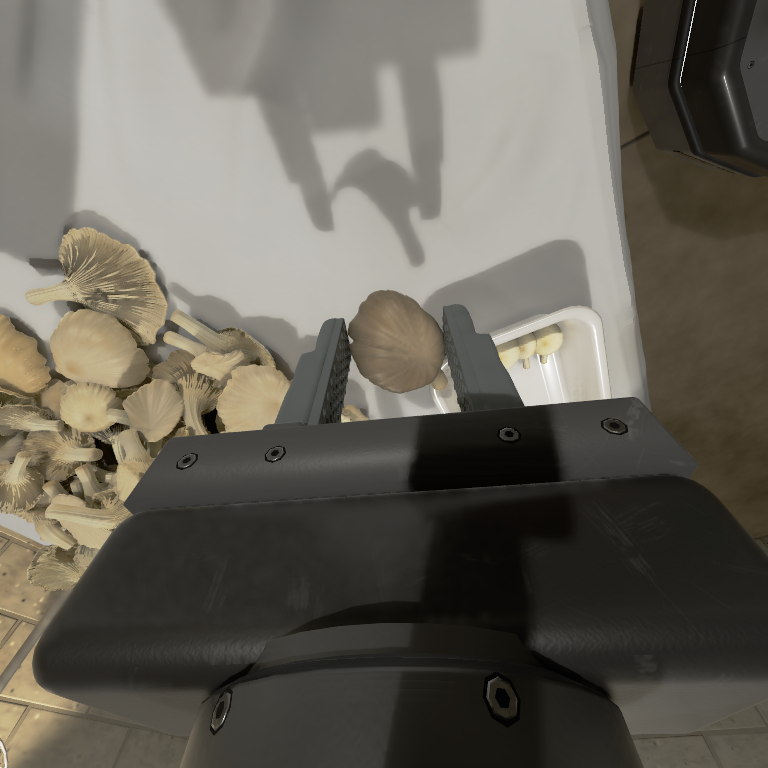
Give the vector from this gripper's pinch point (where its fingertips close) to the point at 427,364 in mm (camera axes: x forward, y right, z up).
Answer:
(-10, 14, -17)

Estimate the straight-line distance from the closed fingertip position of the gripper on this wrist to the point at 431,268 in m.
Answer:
0.061

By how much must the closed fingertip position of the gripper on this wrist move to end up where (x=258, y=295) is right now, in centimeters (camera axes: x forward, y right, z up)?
(5.1, -8.4, 3.0)

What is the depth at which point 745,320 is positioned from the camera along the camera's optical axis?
3.350 feet

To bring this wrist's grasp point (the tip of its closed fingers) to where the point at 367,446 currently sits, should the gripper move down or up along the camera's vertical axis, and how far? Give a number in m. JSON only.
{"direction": "down", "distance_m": 0.039}

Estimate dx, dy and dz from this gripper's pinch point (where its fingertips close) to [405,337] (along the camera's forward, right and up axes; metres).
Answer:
(-0.013, 0.004, -0.005)

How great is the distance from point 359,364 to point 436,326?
0.038 meters

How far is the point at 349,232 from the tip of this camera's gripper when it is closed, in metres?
0.069

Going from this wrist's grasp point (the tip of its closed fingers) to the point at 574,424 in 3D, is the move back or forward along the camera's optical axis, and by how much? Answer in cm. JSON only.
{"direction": "back", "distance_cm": 9.2}

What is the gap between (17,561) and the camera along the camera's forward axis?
143.6 cm

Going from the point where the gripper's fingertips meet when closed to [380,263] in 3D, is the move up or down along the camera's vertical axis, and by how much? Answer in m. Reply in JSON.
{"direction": "up", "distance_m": 0.045}

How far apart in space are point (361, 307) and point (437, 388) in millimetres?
56

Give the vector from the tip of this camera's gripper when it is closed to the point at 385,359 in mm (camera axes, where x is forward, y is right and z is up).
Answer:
(-14, -5, -15)

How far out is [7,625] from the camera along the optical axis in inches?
52.91

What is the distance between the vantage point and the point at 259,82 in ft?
0.491

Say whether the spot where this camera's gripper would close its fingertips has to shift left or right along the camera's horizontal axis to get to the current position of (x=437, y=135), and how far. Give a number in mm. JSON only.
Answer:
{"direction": "right", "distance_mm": 20}

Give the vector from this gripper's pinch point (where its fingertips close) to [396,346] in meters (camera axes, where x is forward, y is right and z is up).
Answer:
(-0.013, 0.000, -0.009)

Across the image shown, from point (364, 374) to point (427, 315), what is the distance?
0.038m

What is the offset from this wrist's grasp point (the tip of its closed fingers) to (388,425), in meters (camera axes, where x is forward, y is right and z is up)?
(-0.084, -0.004, -0.035)

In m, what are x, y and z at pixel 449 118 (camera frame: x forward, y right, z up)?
(0.157, 0.030, 0.123)
